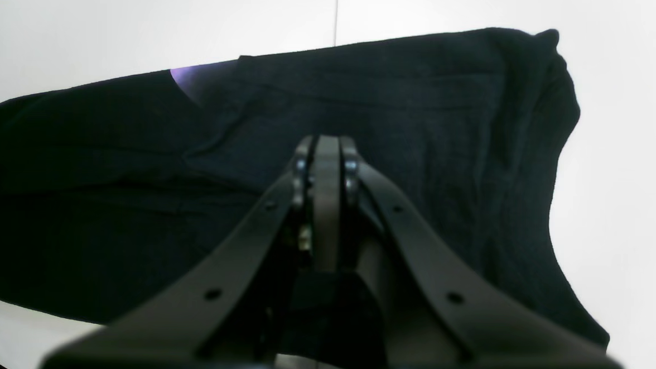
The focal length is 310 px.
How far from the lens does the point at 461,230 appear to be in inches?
6.66

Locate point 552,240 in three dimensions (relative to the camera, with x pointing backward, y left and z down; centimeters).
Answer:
(-18.4, -13.8, 3.5)

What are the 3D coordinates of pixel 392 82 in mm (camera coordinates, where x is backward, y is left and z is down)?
(-192, -41, -64)

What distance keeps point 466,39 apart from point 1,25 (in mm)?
442

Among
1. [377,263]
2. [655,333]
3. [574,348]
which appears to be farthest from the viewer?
[655,333]

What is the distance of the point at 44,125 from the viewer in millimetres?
223

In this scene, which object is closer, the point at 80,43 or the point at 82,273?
the point at 82,273

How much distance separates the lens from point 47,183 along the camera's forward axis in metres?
0.22

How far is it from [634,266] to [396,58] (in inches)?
7.46

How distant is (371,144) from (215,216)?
11.3 centimetres

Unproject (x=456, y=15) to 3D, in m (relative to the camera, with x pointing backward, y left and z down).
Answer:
(-0.209, -0.089, -0.116)

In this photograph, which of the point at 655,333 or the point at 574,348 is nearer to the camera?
the point at 574,348

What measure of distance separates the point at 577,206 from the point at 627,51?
0.10 m

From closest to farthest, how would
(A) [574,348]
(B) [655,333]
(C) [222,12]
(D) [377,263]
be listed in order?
(A) [574,348] → (D) [377,263] → (B) [655,333] → (C) [222,12]

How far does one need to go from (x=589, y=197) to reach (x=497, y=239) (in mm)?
70

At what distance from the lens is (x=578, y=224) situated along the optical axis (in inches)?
7.18

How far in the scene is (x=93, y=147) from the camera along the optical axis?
8.63 inches

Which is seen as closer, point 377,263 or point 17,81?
point 377,263

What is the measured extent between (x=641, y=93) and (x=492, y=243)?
0.13 metres

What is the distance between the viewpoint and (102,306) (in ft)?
0.69

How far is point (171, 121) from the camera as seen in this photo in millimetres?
218

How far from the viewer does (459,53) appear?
0.19 m

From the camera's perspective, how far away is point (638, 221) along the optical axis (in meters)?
0.17
